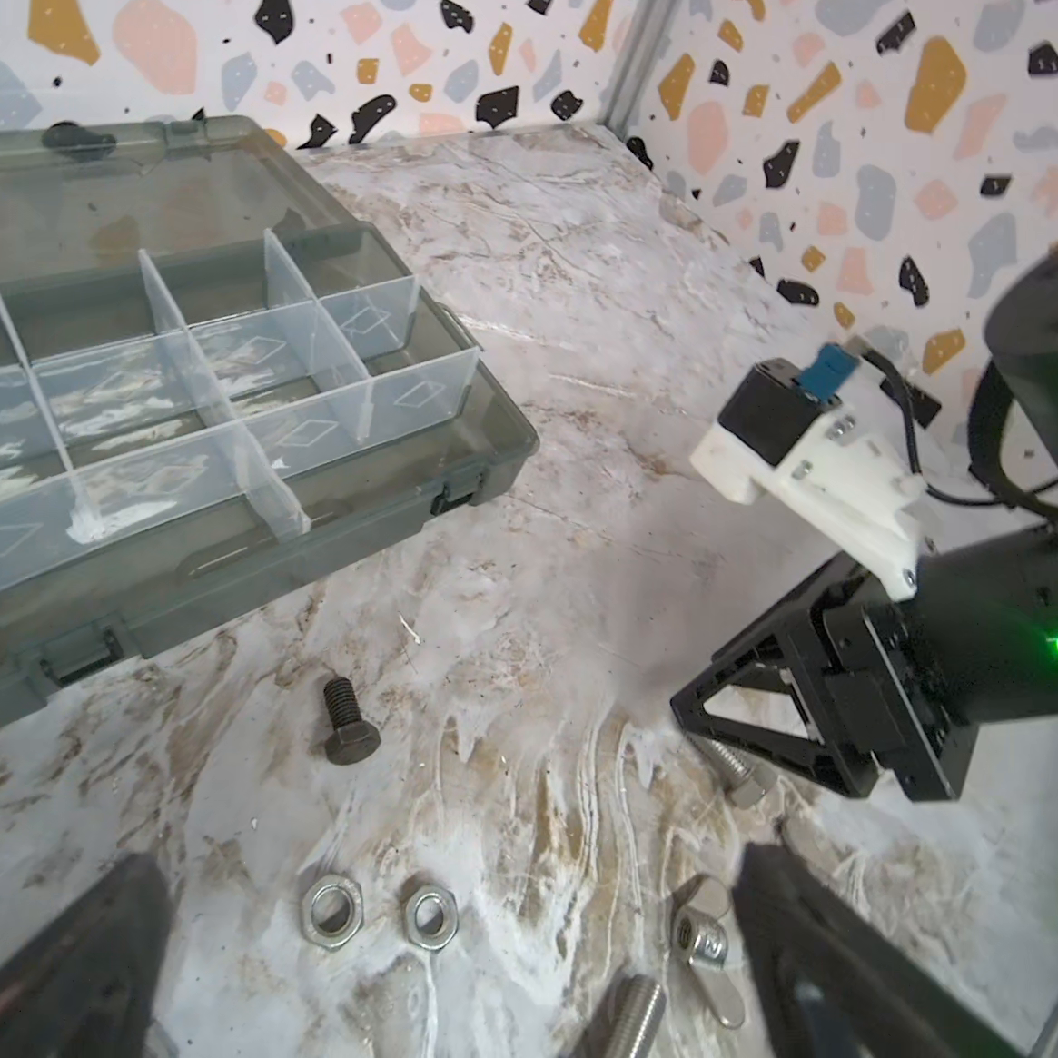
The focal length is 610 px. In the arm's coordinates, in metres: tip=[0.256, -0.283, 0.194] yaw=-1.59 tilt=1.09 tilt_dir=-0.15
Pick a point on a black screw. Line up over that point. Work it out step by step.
Black screw: at (347, 723)
Spot straight below the gripper: (343, 943)
Offset right in the image ≈ -0.006 m
Offset up in the image ≈ 0.078 m
Image right, in the arm's axes = (cos(yaw), sin(yaw)) = (cos(-1.59), sin(-1.59)) = (-0.019, -1.000)
Image up, in the arm's axes = (-sin(yaw), cos(yaw)) = (1.000, -0.019)
Move = offset right × image right + offset up × image up = -0.006 × (-0.019, -1.000) + 0.078 × (1.000, -0.019) = (0.078, 0.005) m
New position = tip + move = (0.256, -0.283) + (0.078, 0.005) = (0.334, -0.278) m
Distance to move = √(0.078² + 0.005²) = 0.078 m
Already lined up (within 0.02 m)? 0.078 ≥ 0.02, so no
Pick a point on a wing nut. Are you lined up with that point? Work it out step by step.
Wing nut: at (701, 932)
Spot straight below the gripper: (343, 943)
Offset right in the image ≈ 0.153 m
Offset up in the image ≈ 0.006 m
Image right, in the arm's axes = (cos(yaw), sin(yaw)) = (cos(-1.59), sin(-1.59)) = (-0.019, -1.000)
Image up, in the arm's axes = (-sin(yaw), cos(yaw)) = (1.000, -0.019)
Move = offset right × image right + offset up × image up = 0.153 × (-0.019, -1.000) + 0.006 × (1.000, -0.019) = (0.003, -0.153) m
New position = tip + move = (0.256, -0.283) + (0.003, -0.153) = (0.259, -0.436) m
Distance to move = √(0.003² + (-0.153)²) = 0.153 m
Lined up (within 0.02 m)? 0.153 ≥ 0.02, so no
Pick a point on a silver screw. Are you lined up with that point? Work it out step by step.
Silver screw: at (631, 1015)
Spot straight below the gripper: (343, 943)
Offset right in the image ≈ 0.117 m
Offset up in the image ≈ -0.022 m
Image right, in the arm's axes = (cos(yaw), sin(yaw)) = (cos(-1.59), sin(-1.59)) = (-0.019, -1.000)
Image up, in the arm's axes = (-sin(yaw), cos(yaw)) = (1.000, -0.019)
Move = offset right × image right + offset up × image up = 0.117 × (-0.019, -1.000) + (-0.022) × (1.000, -0.019) = (-0.024, -0.117) m
New position = tip + move = (0.256, -0.283) + (-0.024, -0.117) = (0.232, -0.400) m
Distance to move = √((-0.024)² + (-0.117)²) = 0.119 m
Lined up (within 0.02 m)? 0.119 ≥ 0.02, so no
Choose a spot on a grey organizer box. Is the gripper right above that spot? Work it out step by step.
Grey organizer box: at (196, 618)
Spot straight below the gripper: (343, 943)
Offset right in the image ≈ -0.078 m
Offset up in the image ≈ 0.115 m
Image right, in the arm's axes = (cos(yaw), sin(yaw)) = (cos(-1.59), sin(-1.59)) = (-0.019, -1.000)
Image up, in the arm's axes = (-sin(yaw), cos(yaw)) = (1.000, -0.019)
Move = offset right × image right + offset up × image up = -0.078 × (-0.019, -1.000) + 0.115 × (1.000, -0.019) = (0.116, 0.076) m
New position = tip + move = (0.256, -0.283) + (0.116, 0.076) = (0.372, -0.207) m
Distance to move = √(0.116² + 0.076²) = 0.139 m
Lined up (within 0.02 m)? 0.139 ≥ 0.02, so no
